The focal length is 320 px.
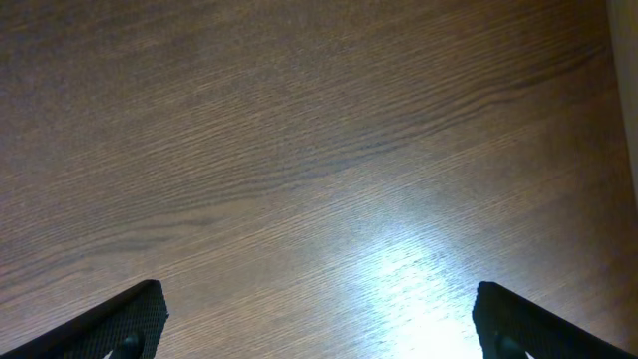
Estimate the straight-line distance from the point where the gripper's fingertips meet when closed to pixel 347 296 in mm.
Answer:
198

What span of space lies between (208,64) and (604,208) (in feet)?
1.241

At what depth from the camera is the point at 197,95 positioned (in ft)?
0.767

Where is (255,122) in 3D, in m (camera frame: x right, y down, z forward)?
(-0.045, -0.042, 0.243)

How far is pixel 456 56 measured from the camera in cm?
25.9

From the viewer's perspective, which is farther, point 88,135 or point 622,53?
point 622,53

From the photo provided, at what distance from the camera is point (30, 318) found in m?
0.241

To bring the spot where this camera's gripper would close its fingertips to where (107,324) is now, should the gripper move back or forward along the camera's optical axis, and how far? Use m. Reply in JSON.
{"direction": "back", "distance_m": 0.025}

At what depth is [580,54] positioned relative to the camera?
276mm

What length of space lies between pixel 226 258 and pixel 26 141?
6.35 inches

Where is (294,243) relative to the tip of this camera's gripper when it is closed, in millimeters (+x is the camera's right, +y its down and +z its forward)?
(-17, 18, 169)

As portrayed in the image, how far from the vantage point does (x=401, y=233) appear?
277mm

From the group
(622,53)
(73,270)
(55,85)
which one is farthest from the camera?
(622,53)

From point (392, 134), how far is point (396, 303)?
0.493 ft

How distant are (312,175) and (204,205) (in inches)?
3.39

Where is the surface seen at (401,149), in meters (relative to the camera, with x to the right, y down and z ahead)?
(0.069, -0.024, 0.264)

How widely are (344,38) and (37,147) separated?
0.232m

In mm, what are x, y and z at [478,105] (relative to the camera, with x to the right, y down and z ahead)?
(136, -61, 269)

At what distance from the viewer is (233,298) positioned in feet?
0.863

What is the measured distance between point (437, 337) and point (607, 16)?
31.9 cm

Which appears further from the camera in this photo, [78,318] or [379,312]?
[379,312]

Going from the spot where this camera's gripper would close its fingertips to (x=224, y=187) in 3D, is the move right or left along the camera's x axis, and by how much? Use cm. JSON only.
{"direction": "left", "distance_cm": 7.0}

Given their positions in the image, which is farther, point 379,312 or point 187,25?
point 379,312

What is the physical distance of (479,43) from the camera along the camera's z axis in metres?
0.260

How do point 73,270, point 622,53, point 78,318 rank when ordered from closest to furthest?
point 78,318 → point 73,270 → point 622,53

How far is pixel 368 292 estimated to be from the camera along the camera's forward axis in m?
0.282

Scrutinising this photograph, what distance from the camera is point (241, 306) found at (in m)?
0.265
